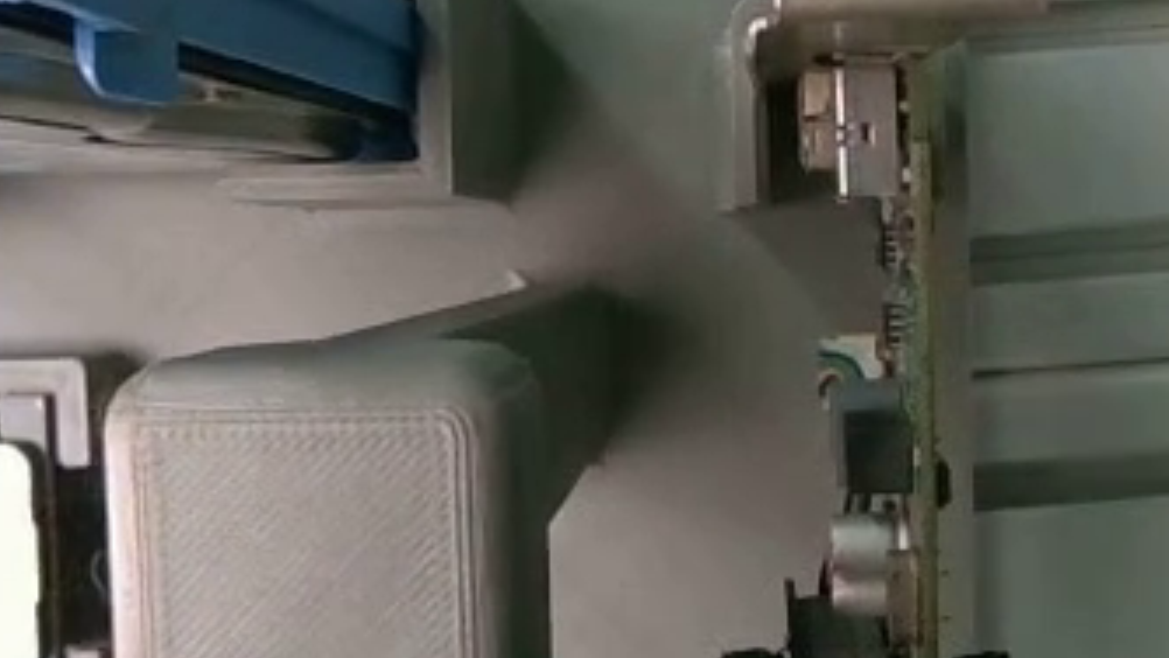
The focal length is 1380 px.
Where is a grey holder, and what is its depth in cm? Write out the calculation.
Location: (334, 505)
Edges: (113, 528), (544, 528)
Size in the image = 544 − 113 = 431 px
True size ≈ 2.9 cm
Distance = focal length × true size ÷ size in the image = 1380 × 2.9 ÷ 431 = 9.3 cm
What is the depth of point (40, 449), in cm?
22.0
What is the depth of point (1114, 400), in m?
0.24
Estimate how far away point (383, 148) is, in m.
0.19
